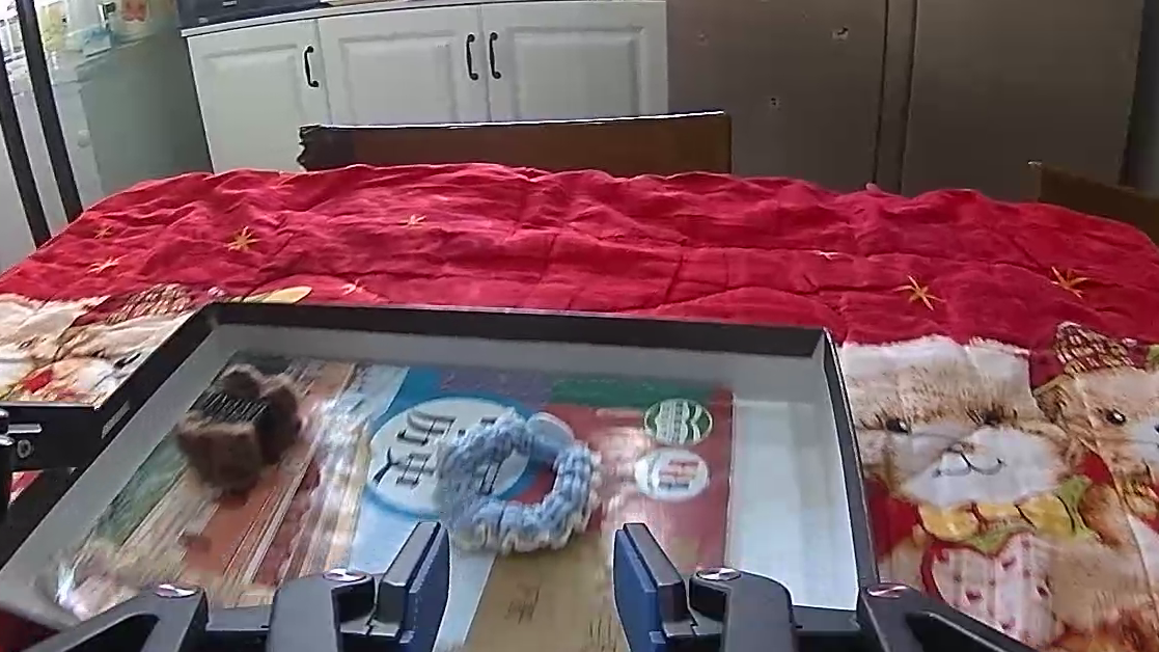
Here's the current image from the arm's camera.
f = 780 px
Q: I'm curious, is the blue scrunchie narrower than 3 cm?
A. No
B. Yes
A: A
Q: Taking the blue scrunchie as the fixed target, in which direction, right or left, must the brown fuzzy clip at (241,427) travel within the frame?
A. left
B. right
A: B
